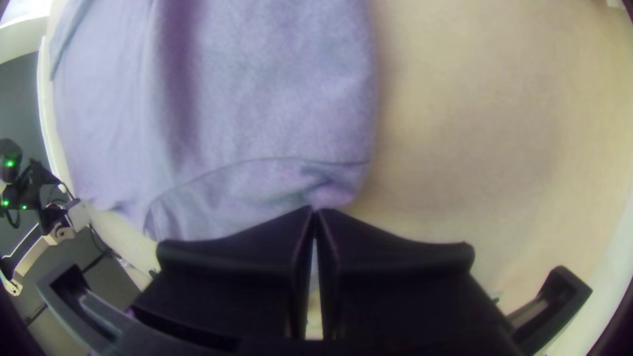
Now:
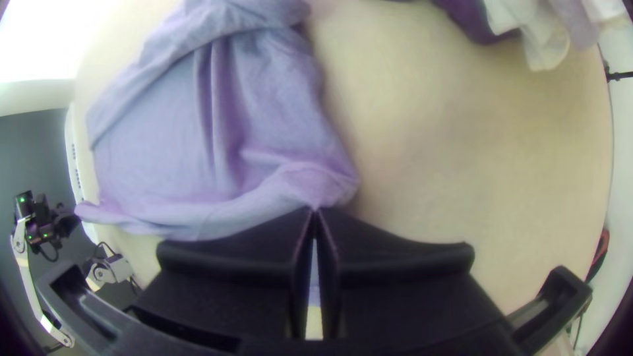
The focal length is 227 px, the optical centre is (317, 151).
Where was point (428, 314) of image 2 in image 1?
on the gripper
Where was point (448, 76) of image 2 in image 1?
out of view
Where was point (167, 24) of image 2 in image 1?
out of view
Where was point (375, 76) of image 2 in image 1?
out of view
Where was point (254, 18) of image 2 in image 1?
out of view
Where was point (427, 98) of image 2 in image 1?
out of view
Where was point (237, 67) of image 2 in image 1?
out of view
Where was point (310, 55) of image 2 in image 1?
out of view
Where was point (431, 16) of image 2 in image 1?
out of view
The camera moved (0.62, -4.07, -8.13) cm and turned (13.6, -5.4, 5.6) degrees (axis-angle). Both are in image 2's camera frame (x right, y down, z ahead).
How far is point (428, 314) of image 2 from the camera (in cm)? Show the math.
Match in image 1: it moves with the camera, so can't triangulate
Depth by eye ≈ 3.0 cm
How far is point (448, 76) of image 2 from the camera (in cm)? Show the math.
Match in image 1: out of view, so can't triangulate
Depth by eye ≈ 13.7 cm
